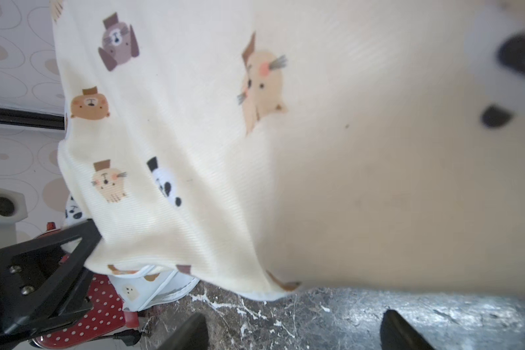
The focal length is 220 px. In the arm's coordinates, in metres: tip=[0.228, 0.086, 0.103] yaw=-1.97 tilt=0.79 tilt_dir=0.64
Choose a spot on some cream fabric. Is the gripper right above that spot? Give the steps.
Cream fabric: at (218, 137)
Spot straight below the gripper: (378, 259)
Error right in the picture ≈ -0.057 m
Error up in the picture ≈ 0.079 m
Picture right, in the arm's axes = (cos(yaw), sin(yaw)) = (cos(-1.97), sin(-1.97)) = (-0.389, -0.921)
Picture up, in the arm's axes = (-sin(yaw), cos(yaw)) = (0.921, -0.389)
Move = error right × picture right + error up × picture up = -0.057 × (-0.389, -0.921) + 0.079 × (0.921, -0.389) = (0.095, 0.022) m
New position = tip + move = (0.228, 0.086) + (0.095, 0.022) = (0.323, 0.108) m
Length of the move = √(0.095² + 0.022²) = 0.098 m
Lined up (within 0.02 m)? 0.098 ≥ 0.02, so no
